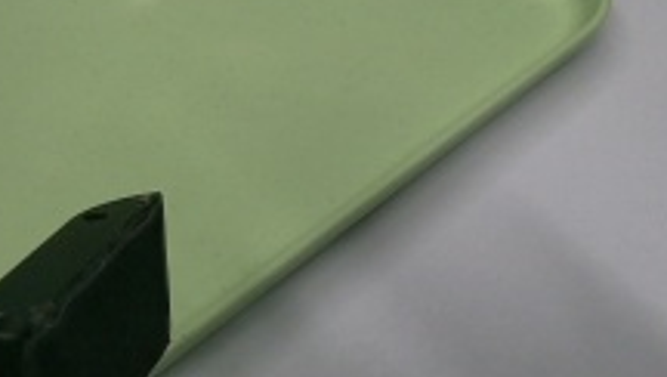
Less than 0.3 m between the lens and pixel (461, 143)?
(a) Yes (b) No
-> a
farther from camera: pixel (57, 319) or pixel (489, 208)?
(a) pixel (57, 319) (b) pixel (489, 208)
-> b
Determine whether pixel (205, 267) is positioned farther from the camera than pixel (443, 122).
(a) No (b) Yes
-> a
